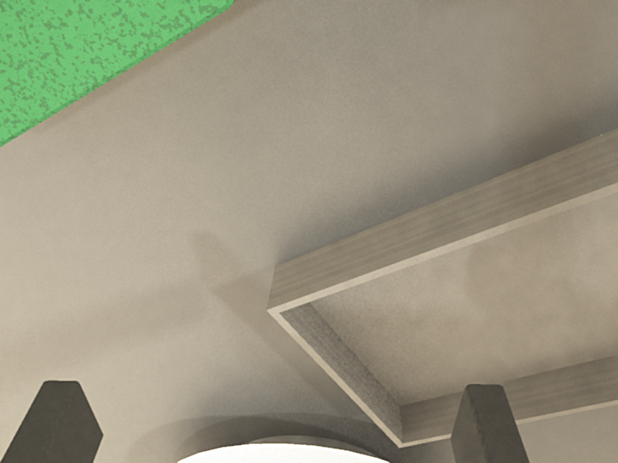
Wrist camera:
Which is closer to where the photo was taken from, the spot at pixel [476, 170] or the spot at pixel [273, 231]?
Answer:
spot at pixel [476, 170]
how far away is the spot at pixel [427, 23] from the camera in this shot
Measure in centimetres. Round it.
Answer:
12
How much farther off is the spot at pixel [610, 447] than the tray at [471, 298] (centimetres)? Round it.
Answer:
6
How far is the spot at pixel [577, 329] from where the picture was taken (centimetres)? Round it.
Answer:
18
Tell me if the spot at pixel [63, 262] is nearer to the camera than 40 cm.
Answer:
Yes.
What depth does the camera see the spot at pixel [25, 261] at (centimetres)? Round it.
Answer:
19
